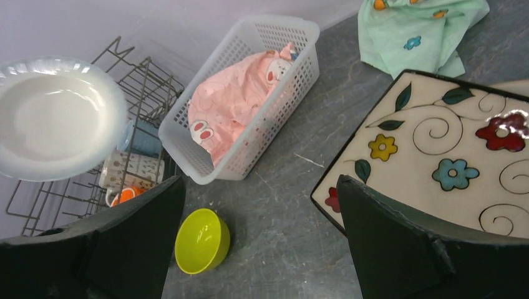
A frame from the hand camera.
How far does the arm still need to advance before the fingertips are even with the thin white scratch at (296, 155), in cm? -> 22.5
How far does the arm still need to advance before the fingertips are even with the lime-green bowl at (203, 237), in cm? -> 11.8
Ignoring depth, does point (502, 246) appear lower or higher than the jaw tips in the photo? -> lower
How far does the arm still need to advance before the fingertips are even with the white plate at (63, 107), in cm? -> 23.7
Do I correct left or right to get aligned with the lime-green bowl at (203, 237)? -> left
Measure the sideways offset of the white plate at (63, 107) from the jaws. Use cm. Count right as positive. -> -31.4
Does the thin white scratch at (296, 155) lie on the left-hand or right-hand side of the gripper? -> right
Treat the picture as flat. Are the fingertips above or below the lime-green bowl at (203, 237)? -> above
